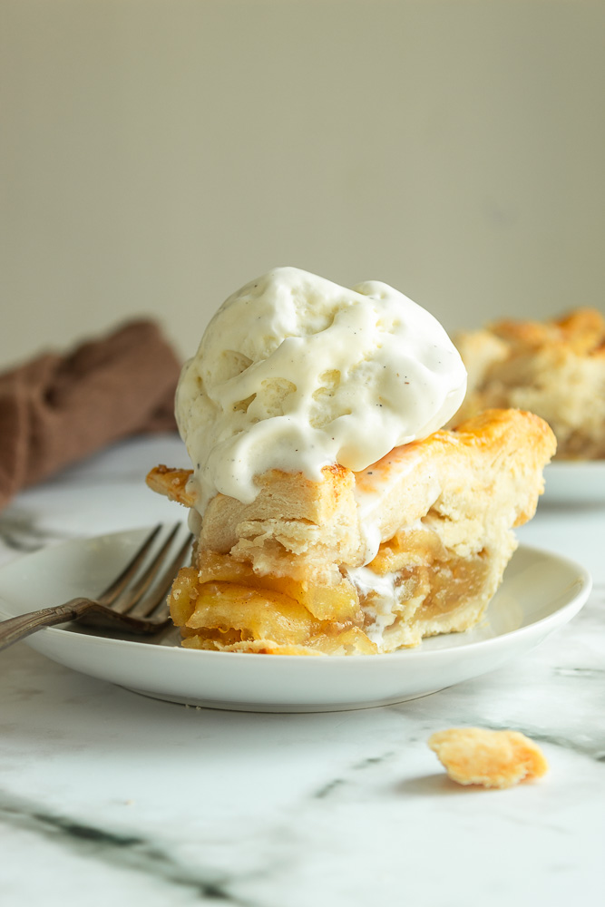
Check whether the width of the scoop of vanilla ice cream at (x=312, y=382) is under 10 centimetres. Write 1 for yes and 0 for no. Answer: 1
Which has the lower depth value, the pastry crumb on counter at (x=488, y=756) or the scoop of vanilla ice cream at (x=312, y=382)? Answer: The pastry crumb on counter.
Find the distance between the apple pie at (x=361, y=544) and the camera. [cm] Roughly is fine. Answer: Around 38 centimetres.
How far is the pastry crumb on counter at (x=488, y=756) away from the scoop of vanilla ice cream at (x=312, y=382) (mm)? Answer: Around 104 millimetres.
